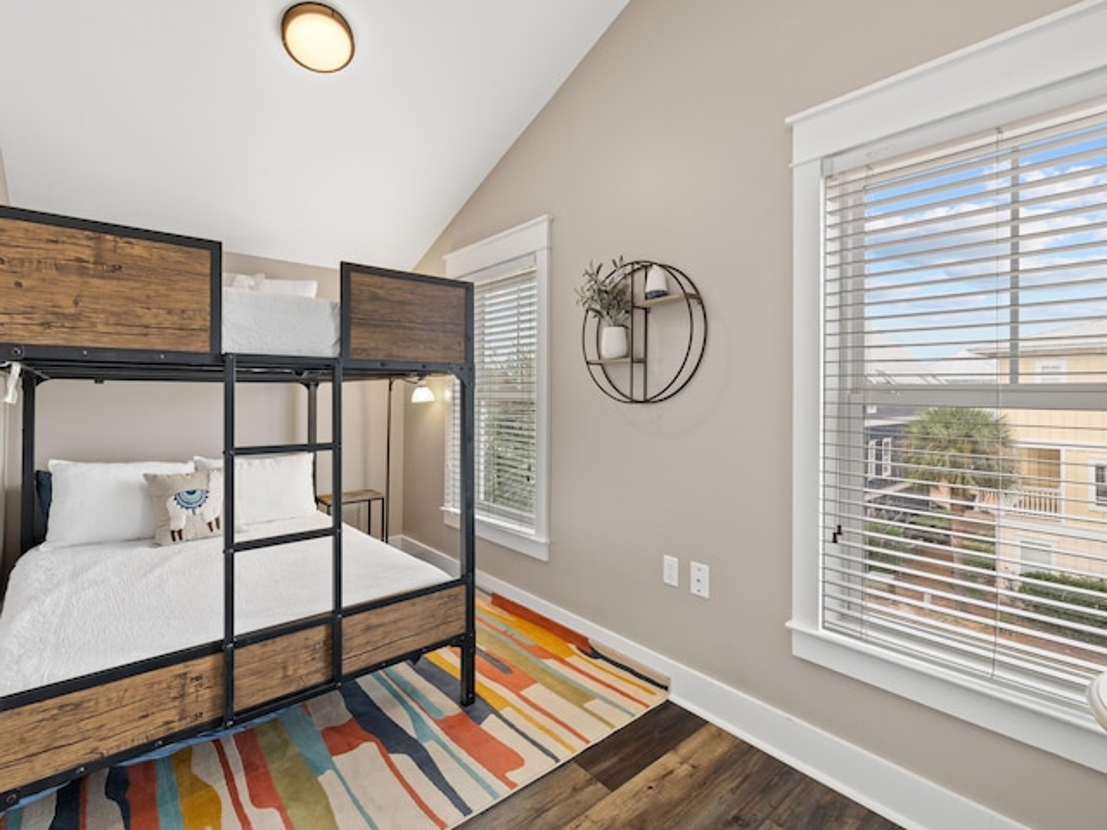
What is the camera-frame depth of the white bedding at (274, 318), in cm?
176.7
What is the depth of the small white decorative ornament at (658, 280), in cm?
226.7
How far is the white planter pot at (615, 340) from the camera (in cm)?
242.0
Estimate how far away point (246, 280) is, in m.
3.212
